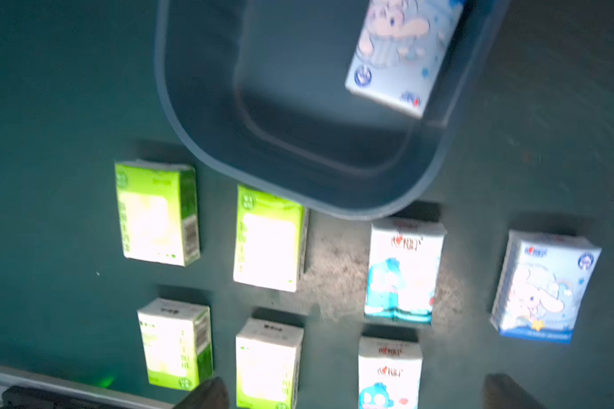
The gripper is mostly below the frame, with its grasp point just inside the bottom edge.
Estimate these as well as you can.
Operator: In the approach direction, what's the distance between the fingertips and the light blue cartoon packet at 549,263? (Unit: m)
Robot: 0.116 meters
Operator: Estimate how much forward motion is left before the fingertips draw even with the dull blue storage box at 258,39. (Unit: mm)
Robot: 175 millimeters
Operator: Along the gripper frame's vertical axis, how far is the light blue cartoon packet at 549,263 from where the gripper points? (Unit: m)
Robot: 0.026 meters down
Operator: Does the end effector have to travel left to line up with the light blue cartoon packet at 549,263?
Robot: no
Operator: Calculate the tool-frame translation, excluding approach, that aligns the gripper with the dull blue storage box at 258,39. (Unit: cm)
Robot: 6.4 centimeters left, 10.5 centimeters up
